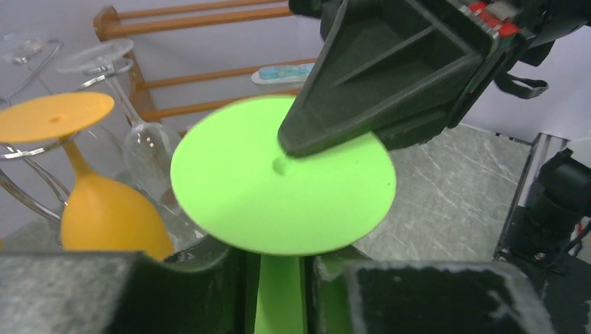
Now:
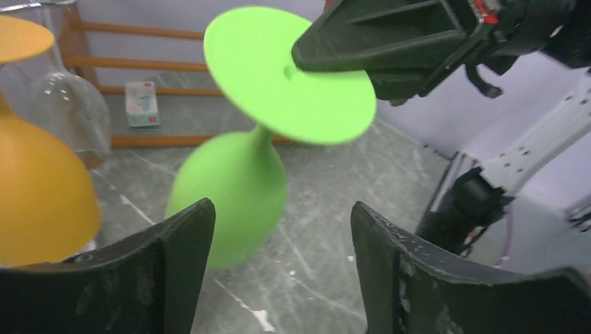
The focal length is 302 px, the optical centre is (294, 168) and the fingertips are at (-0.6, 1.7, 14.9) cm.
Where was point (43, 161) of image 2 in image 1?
[121, 211]
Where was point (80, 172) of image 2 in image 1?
[154, 216]
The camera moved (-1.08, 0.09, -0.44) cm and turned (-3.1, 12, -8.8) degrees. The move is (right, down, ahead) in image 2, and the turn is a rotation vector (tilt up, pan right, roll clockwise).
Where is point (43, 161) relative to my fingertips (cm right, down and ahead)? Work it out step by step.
In image 1: (121, 211)
Lens distortion: small
With the camera's turn undone = (121, 211) rotated by (3.1, -12, 8.8) degrees = (21, 164)
Parallax in x = 21 − 43 = -22 px
Pixels from centre = 21 − 294 = -273 px
Depth = (focal length × move right − pixels from centre × move ahead) / parallax = (302 × (-1.08) − (-273) × (-0.44)) / (-22) = (-326.16 − 120.12) / (-22) = -446.28 / (-22) = 20.3 cm
Right of the camera ≈ -17.2 cm
Down from the camera ≈ -0.5 cm
From the fingertips = (right, down, depth) − fingertips = (-17.2, -0.5, 20.3) − (-0.6, 1.7, 14.9) = (-16.6, -2.2, 5.4) cm
If I closed now, would that point be between the fingertips? no
